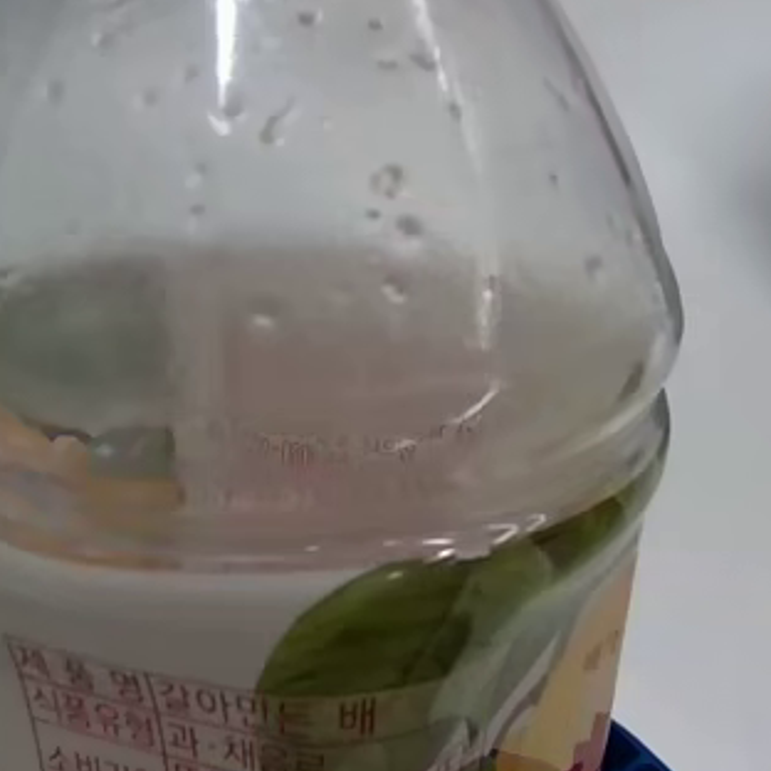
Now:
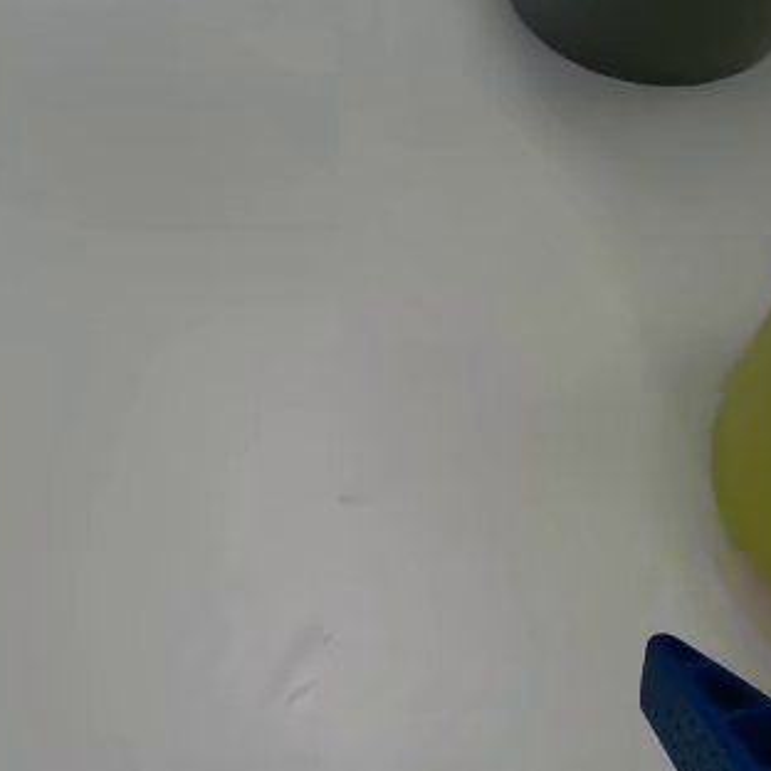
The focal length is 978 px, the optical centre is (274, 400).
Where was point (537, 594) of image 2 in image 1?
out of view
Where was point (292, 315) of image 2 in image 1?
out of view
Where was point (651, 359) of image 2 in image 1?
out of view
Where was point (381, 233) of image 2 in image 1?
out of view
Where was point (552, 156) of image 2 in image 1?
out of view
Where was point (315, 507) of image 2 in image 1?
out of view
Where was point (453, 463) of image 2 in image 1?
out of view
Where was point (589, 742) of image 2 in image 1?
out of view
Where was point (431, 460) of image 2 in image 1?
out of view
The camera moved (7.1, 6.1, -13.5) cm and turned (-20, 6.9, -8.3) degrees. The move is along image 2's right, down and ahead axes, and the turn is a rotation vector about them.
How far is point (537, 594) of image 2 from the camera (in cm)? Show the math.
In image 1: out of view, so can't triangulate
Depth ≈ 38.1 cm
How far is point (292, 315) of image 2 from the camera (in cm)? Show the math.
In image 1: out of view, so can't triangulate
Depth ≈ 43.5 cm
